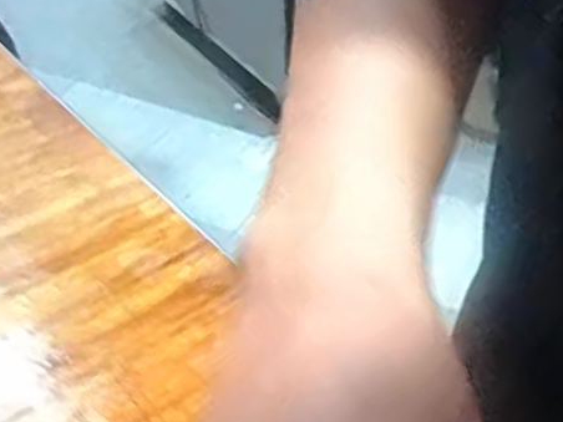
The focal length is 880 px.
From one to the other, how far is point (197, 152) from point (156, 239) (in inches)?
63.66

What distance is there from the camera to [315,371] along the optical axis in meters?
0.196

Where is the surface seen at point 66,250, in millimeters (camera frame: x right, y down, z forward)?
(-114, 22, 465)

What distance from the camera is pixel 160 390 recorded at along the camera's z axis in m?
0.392

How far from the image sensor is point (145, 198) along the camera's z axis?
19.44 inches

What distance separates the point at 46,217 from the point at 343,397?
33.3 cm

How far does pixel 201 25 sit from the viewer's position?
211.2 cm

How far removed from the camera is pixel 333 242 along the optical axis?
22.6cm

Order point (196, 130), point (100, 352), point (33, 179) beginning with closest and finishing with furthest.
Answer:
point (100, 352) < point (33, 179) < point (196, 130)

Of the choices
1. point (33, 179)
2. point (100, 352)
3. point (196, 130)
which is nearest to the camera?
point (100, 352)

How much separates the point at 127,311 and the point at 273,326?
8.88 inches

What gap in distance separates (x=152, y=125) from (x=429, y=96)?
5.993ft

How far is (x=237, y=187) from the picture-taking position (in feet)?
6.833

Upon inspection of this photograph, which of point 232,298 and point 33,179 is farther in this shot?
point 33,179

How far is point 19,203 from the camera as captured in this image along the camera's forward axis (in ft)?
1.625

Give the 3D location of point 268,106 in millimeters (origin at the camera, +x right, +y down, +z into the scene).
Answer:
(-31, -242, 2080)

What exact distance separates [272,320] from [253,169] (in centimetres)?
186.6

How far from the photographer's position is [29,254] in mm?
464

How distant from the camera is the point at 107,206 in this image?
0.492 m

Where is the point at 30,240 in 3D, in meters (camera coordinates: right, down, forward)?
(-0.135, 0.017, 0.472)

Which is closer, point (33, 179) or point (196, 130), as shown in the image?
point (33, 179)
